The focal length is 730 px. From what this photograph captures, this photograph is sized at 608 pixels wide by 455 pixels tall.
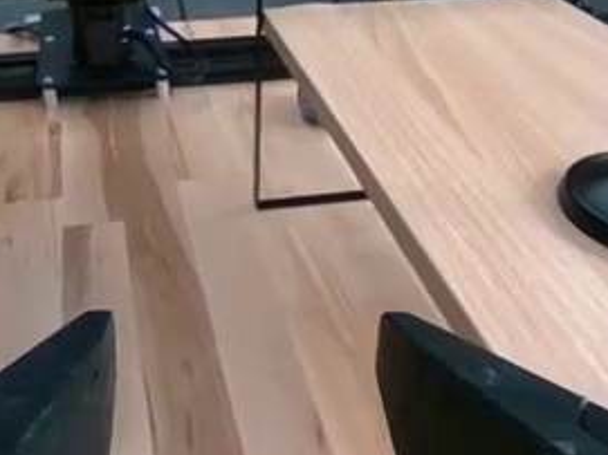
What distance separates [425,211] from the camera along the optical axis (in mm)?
284

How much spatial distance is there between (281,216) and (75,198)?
157mm

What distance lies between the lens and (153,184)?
556 millimetres

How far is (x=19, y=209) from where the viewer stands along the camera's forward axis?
1.695ft

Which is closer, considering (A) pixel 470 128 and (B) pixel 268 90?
(A) pixel 470 128

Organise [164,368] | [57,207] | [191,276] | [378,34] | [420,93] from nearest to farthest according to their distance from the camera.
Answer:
[420,93] < [164,368] < [378,34] < [191,276] < [57,207]

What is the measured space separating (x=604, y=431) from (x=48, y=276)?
43.2 cm

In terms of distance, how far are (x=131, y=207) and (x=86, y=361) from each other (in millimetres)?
461

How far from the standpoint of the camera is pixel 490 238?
0.895 feet

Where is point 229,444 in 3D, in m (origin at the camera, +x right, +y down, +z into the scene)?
(-0.038, 0.110, 0.368)

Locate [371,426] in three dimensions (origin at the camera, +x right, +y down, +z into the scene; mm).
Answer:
(33, 103, 387)

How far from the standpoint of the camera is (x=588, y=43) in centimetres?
43.7

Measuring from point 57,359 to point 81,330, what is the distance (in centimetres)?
1.1

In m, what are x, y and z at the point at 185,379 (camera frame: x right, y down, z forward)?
(-0.067, 0.085, 0.399)

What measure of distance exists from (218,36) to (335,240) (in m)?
0.39

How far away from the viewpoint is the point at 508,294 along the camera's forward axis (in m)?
0.25

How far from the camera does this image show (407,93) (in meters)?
0.37

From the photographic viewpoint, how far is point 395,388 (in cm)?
10.1

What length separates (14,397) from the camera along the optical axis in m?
0.07

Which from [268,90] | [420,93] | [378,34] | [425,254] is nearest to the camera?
[425,254]

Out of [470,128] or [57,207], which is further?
[57,207]

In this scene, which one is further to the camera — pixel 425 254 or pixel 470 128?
pixel 470 128

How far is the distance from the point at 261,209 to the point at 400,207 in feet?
0.87
